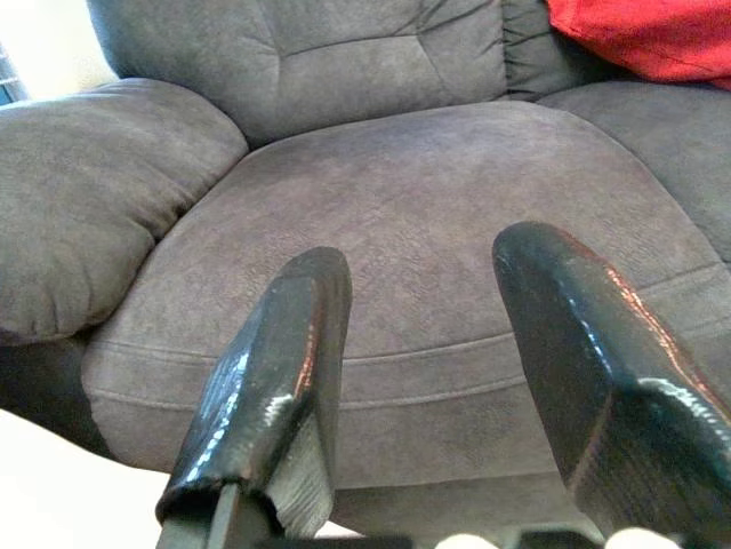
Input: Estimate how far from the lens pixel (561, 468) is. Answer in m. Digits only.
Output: 0.077
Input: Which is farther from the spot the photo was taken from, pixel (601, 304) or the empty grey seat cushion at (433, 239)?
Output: empty grey seat cushion at (433, 239)
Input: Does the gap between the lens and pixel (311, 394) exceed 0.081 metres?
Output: no
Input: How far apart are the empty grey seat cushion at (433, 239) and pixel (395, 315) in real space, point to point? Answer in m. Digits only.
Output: 0.069
